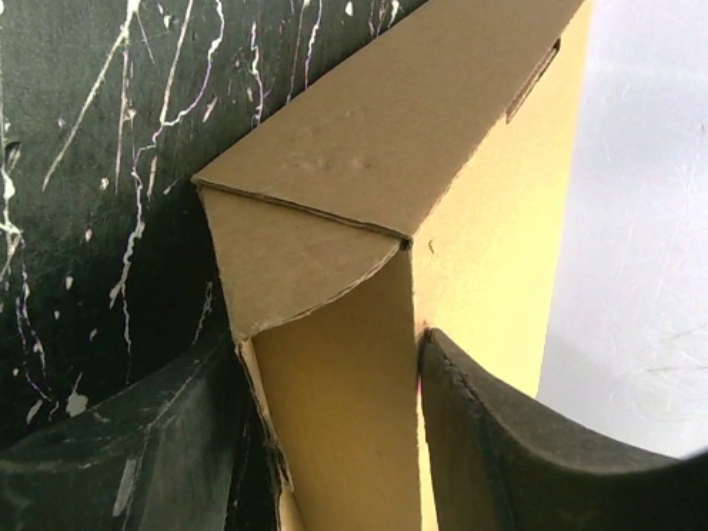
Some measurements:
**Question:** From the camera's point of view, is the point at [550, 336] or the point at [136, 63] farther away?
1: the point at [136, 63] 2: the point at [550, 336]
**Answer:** 2

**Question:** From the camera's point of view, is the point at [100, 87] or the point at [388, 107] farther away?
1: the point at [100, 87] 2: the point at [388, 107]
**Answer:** 2

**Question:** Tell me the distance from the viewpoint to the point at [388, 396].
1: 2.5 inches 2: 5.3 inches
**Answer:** 2

